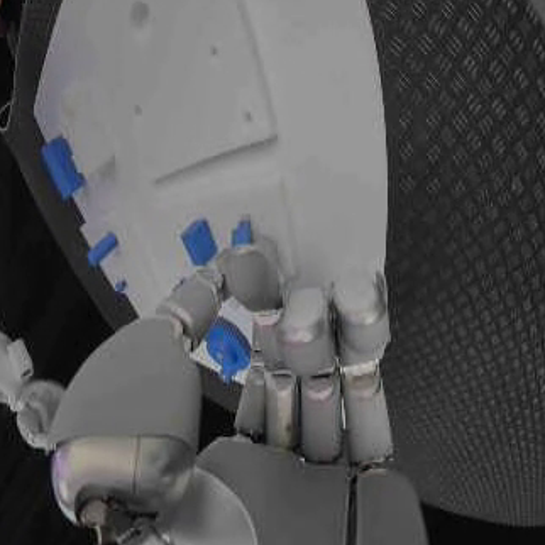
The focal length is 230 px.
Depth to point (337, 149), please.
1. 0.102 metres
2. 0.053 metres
1
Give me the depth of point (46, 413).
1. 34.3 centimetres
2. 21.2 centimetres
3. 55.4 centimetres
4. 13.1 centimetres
2
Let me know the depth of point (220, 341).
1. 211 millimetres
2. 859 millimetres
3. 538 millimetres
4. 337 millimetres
1
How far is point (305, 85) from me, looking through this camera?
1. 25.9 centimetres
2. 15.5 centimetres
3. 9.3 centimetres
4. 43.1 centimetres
3
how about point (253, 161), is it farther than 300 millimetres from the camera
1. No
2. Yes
1
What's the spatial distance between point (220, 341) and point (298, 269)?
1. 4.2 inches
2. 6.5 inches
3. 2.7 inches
1
